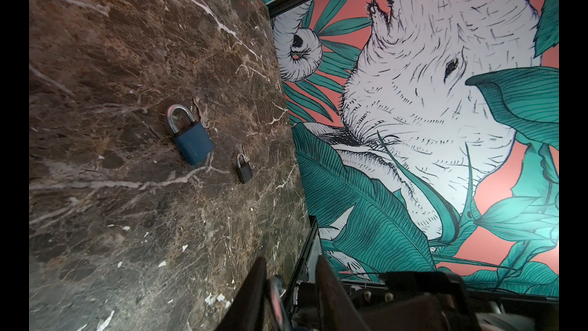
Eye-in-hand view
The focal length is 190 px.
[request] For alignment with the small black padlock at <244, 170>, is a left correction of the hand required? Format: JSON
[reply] {"value": true}
